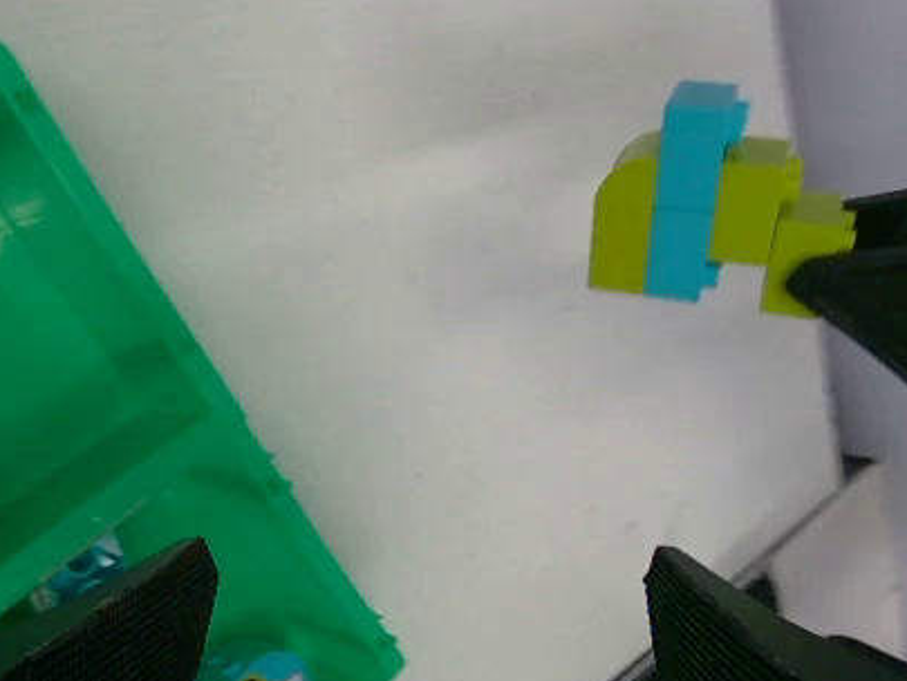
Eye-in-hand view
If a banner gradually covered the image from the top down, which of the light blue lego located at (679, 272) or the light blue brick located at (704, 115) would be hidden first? the light blue brick
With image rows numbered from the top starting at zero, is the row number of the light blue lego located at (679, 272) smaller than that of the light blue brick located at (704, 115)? no
